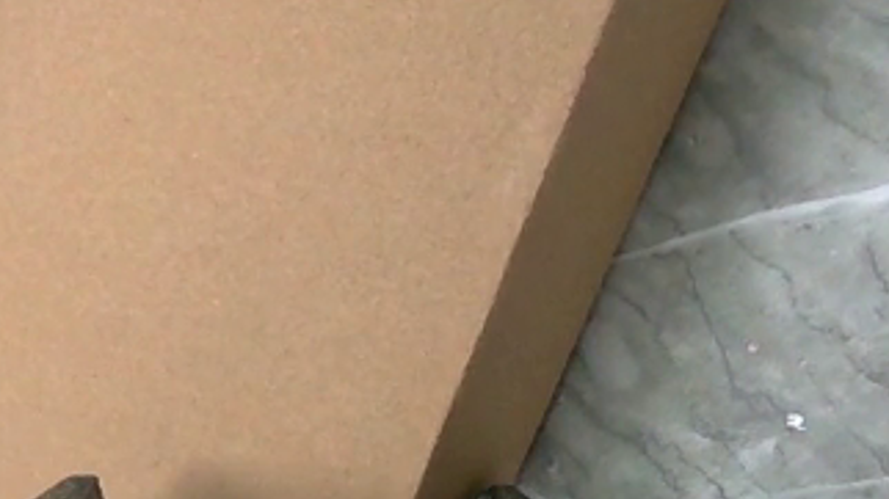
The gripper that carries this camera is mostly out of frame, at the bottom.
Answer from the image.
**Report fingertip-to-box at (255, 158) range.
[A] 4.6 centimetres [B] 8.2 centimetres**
A

